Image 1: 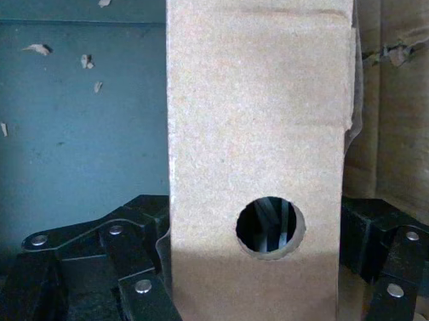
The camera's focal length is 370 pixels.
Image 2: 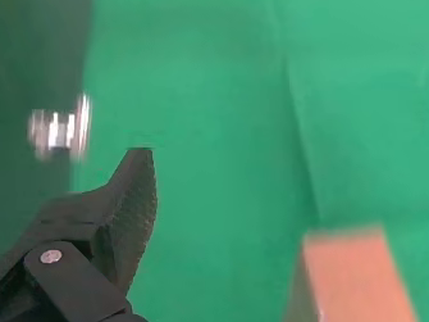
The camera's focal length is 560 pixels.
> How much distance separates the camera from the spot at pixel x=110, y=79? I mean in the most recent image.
Roughly 77.1 centimeters from the viewpoint.
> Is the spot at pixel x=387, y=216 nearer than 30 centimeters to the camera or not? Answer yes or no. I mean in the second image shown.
no
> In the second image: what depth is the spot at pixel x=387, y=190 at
Somewhere near 61.8 centimeters.
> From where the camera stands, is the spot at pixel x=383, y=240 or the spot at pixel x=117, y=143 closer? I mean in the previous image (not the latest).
The spot at pixel x=383, y=240, by the look of it.
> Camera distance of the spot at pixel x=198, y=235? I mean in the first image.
That's 11.8 centimeters.
